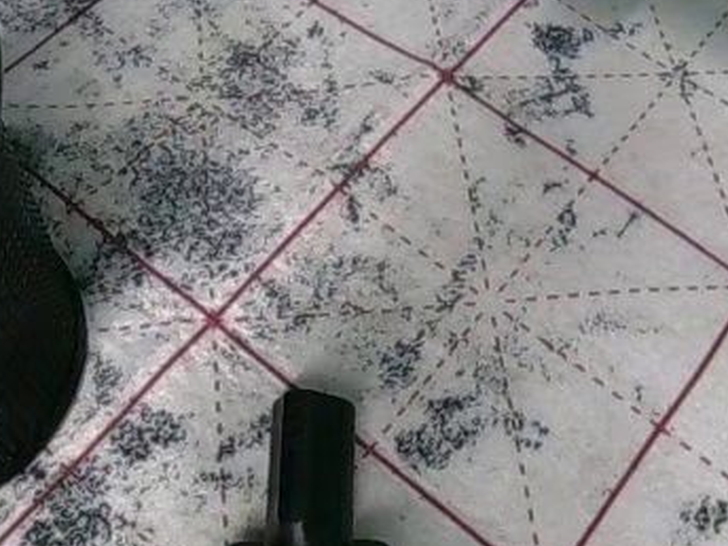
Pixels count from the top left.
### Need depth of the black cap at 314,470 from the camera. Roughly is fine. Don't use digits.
Sixteen centimetres.

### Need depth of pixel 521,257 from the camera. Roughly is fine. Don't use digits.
Twenty-two centimetres.

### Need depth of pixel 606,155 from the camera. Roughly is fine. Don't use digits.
Twenty-four centimetres.

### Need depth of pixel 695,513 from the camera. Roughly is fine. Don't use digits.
Twenty centimetres.

